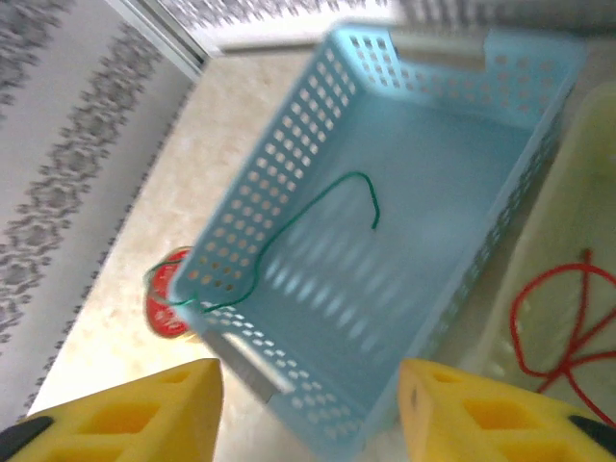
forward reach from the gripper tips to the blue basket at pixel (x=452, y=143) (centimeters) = 26.5
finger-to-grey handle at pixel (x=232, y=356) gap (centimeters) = 19.6
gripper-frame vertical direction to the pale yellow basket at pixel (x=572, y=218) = down
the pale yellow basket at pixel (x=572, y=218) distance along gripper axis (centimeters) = 17.2
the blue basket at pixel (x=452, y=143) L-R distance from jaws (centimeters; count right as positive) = 12.8
